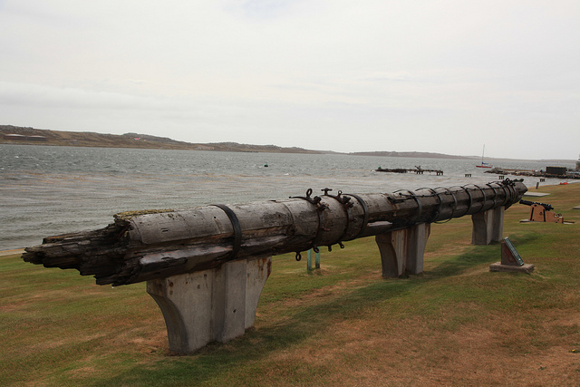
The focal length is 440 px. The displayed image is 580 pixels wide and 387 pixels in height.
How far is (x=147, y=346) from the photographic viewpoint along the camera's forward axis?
21.8 ft

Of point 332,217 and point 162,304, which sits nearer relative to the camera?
point 162,304

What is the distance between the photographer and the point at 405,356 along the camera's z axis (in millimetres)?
5980

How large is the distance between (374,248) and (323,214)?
27.1 feet

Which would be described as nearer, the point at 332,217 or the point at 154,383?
the point at 154,383

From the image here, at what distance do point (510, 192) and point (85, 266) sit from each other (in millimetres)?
14842

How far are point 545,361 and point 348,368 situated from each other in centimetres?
248

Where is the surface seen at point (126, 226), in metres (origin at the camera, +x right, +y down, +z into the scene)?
(-2.00, 0.40, 5.40)

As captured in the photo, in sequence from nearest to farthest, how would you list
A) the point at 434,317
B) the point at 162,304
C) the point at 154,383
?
the point at 154,383, the point at 162,304, the point at 434,317

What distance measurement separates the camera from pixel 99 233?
5.42 meters

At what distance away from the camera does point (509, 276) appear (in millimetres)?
9141

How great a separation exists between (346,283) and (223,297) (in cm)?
450

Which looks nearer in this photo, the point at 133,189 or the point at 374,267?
the point at 374,267

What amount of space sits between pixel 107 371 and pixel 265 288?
4666 millimetres

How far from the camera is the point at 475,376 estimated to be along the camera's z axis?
17.6 feet

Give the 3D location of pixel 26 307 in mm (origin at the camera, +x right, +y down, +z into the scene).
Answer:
(-5548, 2406, 9328)

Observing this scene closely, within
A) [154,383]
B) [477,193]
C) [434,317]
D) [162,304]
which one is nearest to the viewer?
[154,383]

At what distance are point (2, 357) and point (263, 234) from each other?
4.16 m

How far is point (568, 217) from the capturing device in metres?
19.0

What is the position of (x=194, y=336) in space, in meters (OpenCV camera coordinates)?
(-1.36, 2.04, 6.32)

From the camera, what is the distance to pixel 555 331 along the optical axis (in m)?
6.52

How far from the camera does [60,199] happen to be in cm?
4053

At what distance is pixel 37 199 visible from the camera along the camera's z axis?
132 feet
